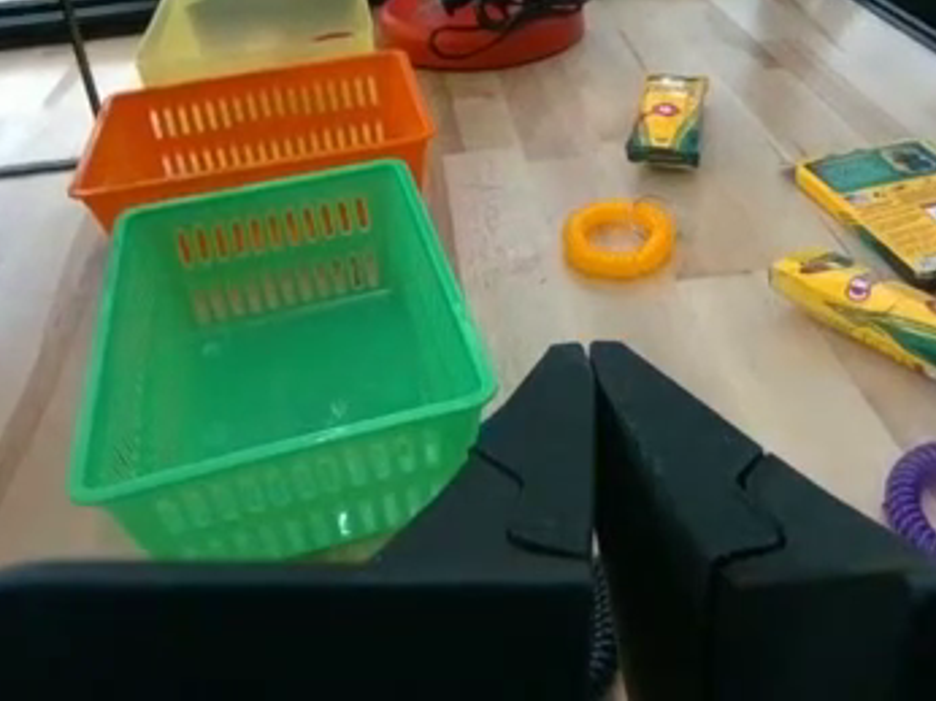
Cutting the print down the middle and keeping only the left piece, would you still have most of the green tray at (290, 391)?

yes

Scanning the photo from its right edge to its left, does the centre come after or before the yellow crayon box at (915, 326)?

after

